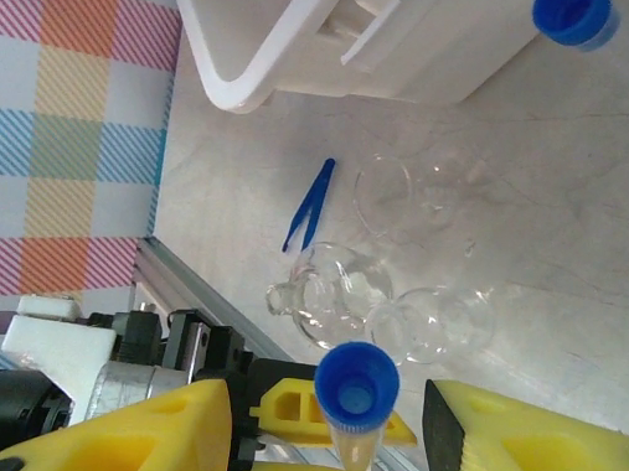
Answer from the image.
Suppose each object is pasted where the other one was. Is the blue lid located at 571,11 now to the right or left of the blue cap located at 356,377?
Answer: left
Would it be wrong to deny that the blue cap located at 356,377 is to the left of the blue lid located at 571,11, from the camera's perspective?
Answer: yes
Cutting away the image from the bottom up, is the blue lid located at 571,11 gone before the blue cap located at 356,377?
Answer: no
